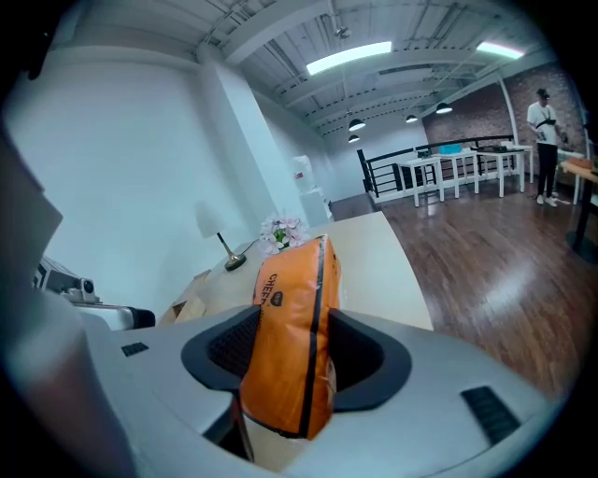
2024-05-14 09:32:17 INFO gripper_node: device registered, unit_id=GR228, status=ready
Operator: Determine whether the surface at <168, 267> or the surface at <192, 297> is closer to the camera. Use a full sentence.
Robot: Between the surface at <168, 267> and the surface at <192, 297>, the one closer to the camera is the surface at <192, 297>.
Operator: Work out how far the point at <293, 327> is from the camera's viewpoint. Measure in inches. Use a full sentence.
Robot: The range from the camera to the point at <293, 327> is 3.6 inches.
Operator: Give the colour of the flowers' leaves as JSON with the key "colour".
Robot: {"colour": "green"}
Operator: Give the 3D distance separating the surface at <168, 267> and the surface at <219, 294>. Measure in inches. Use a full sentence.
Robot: Measured in 3D, the distance from the surface at <168, 267> to the surface at <219, 294> is 15.3 inches.
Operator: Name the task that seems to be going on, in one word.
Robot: Grasping
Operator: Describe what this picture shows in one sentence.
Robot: A fisheye view from a gripper shows its jaws around an orange package above a pale table, with a lamp and flowers nearby and a person standing across a wood-floored room.
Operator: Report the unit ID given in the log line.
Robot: The unit ID is GR228.
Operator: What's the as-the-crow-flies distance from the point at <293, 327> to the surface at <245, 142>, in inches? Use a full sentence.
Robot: The vector from the point at <293, 327> to the surface at <245, 142> has a length of 51.4 inches.
